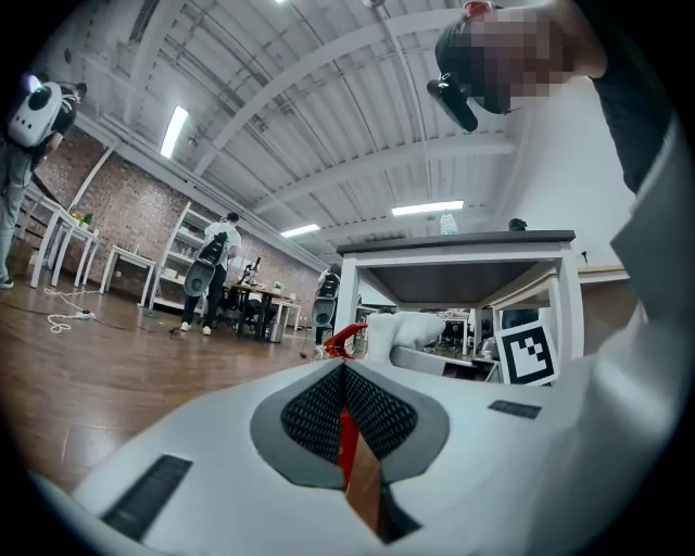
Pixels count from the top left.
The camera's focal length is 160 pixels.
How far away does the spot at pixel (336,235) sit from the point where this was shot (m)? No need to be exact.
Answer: 4.4 meters
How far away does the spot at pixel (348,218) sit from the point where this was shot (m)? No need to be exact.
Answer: 4.1 meters
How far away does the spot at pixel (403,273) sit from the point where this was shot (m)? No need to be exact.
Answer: 0.7 meters
